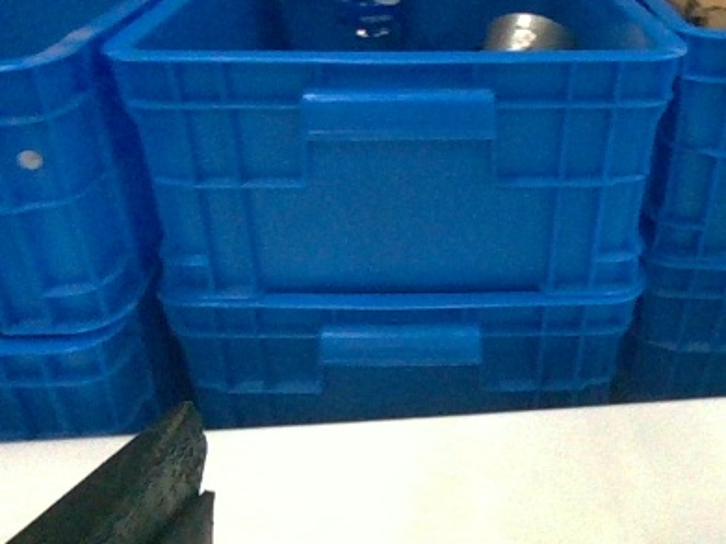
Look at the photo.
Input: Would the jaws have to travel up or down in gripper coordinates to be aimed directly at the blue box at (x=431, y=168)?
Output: Down
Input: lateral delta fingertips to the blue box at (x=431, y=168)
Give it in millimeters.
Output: Left 18 millimeters
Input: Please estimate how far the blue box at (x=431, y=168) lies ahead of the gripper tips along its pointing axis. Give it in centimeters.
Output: 31.7 centimeters
